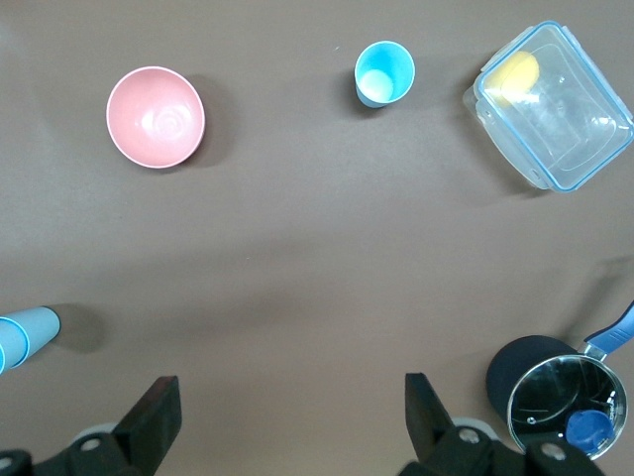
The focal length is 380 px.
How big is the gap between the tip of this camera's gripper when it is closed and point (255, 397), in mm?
521

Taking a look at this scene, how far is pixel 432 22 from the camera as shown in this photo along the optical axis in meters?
0.550

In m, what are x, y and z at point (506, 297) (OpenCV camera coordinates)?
(0.300, 0.093, 0.610)

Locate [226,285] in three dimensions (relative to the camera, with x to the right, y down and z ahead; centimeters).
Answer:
(-14.7, 7.2, 60.7)

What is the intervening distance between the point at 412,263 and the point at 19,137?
2.068 ft

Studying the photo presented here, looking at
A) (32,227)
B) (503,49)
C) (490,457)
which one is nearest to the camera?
(490,457)

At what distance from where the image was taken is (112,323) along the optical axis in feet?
2.022

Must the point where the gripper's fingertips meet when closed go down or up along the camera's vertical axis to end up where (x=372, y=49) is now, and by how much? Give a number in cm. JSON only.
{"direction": "up", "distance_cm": 30.9}

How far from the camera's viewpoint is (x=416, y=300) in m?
0.611

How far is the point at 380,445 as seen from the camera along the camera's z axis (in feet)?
2.125

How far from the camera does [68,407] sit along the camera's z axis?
63.7 cm

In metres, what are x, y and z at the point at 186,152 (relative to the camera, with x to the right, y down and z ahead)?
(-0.191, -0.126, 0.551)

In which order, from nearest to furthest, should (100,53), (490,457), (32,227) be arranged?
(490,457) < (100,53) < (32,227)

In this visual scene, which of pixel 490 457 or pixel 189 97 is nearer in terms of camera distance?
pixel 490 457

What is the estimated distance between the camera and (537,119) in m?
0.517

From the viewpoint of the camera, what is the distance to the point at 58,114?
569 mm

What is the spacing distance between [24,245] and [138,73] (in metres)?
0.330

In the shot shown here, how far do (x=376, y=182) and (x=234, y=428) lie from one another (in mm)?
470

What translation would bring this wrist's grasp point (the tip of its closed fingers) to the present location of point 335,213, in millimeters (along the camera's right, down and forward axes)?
(35, -99, 427)

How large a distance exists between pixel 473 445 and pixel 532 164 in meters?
0.508

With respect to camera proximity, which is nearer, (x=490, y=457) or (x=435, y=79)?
(x=490, y=457)

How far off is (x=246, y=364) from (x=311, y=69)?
47.0 centimetres

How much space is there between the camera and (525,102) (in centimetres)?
51.2

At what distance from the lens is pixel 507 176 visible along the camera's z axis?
58.2 cm

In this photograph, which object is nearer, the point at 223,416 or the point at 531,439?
the point at 531,439

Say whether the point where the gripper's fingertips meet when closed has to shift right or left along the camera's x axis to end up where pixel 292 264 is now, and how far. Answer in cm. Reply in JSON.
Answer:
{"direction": "left", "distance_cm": 3.1}

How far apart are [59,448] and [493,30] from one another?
3.162 ft
